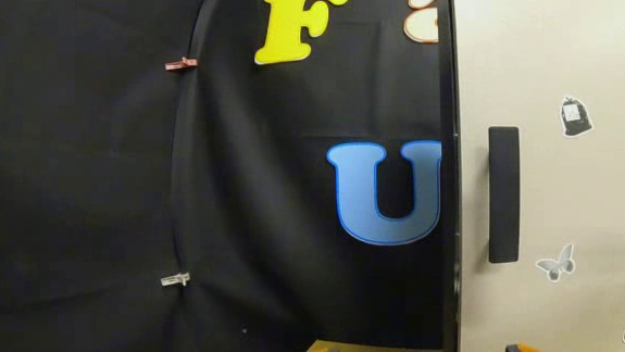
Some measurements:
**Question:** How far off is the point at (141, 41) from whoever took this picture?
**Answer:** roughly 89.9 cm

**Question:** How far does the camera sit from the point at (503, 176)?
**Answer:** roughly 28.3 cm

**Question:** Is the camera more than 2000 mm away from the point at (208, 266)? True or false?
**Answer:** false

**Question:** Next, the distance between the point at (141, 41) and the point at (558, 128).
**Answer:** roughly 107.9 cm

